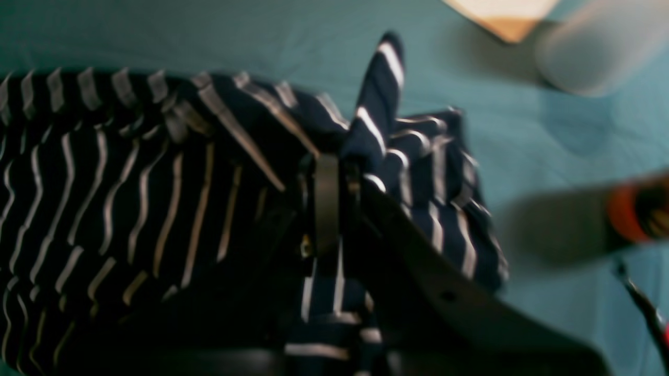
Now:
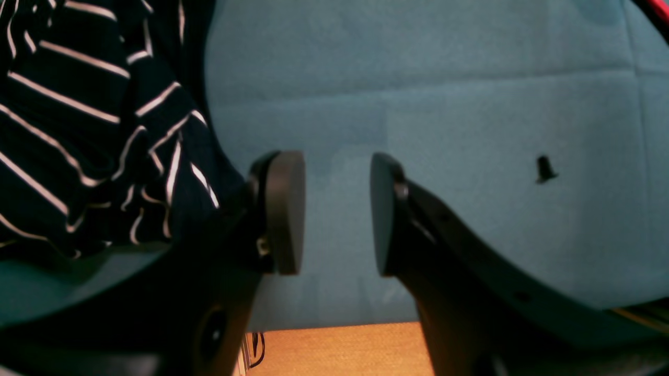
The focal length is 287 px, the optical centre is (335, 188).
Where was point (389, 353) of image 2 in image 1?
out of view
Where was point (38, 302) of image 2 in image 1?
out of view
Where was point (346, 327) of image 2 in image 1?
out of view
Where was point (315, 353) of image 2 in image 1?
out of view
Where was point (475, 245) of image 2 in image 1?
on the gripper
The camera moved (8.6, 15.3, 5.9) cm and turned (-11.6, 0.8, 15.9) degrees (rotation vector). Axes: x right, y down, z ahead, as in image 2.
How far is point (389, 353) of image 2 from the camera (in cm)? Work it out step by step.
Match in image 1: out of view, so can't triangulate
Depth ~ 20.5 cm
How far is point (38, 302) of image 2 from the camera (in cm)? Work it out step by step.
Match in image 1: out of view, so can't triangulate
Depth ~ 20.1 cm
